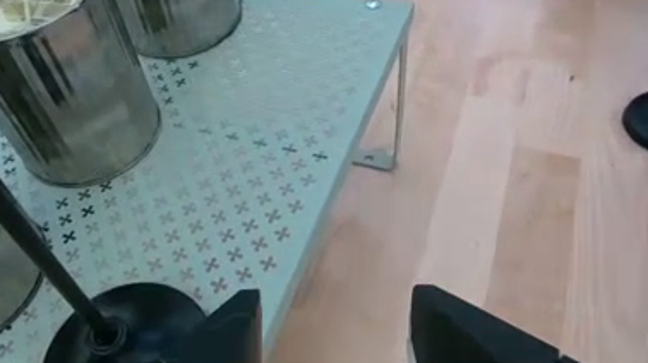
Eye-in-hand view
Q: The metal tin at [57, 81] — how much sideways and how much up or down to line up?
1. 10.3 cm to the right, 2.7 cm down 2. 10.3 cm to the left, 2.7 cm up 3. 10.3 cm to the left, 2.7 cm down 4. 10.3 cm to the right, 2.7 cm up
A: 2
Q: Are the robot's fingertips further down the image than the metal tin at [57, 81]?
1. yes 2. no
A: 1
